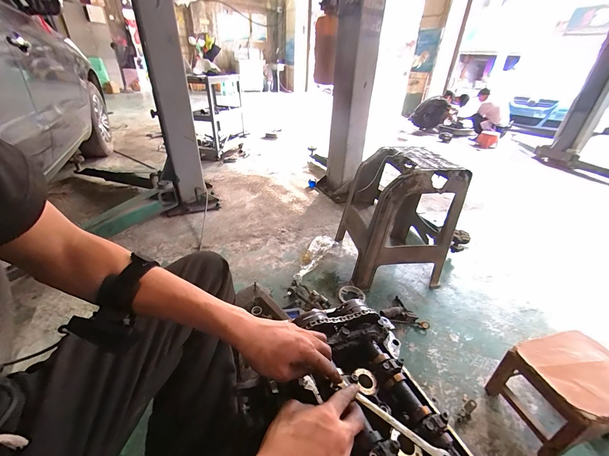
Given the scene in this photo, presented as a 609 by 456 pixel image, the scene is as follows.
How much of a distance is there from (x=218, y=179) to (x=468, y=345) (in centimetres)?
212.6

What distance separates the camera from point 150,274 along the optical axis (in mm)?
327

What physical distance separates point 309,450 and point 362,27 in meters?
1.876

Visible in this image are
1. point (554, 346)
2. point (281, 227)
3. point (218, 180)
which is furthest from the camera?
point (218, 180)

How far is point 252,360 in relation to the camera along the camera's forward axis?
0.316m

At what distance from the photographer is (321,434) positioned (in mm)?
263

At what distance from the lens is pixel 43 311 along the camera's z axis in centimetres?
110.9

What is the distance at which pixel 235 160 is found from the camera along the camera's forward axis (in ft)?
8.981

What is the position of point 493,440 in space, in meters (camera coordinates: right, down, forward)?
(0.592, 0.666, 0.848)

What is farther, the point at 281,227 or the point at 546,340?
the point at 281,227

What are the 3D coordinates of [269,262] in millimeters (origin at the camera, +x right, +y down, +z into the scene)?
(-189, 189, 1477)

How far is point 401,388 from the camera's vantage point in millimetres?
410

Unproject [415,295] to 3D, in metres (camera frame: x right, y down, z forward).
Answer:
(0.548, 0.335, 1.337)

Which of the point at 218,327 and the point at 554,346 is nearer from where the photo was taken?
the point at 218,327

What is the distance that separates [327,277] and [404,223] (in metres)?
0.676

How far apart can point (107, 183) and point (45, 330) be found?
1338 mm

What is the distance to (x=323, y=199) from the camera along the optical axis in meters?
2.168

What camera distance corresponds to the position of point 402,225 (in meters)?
1.750

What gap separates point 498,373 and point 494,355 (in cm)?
19.8

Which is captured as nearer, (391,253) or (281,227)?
(391,253)

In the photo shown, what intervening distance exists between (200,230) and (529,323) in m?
1.831

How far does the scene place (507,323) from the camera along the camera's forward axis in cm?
122.9

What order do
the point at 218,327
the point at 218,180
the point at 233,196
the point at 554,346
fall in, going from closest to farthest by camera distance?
the point at 218,327 → the point at 554,346 → the point at 233,196 → the point at 218,180
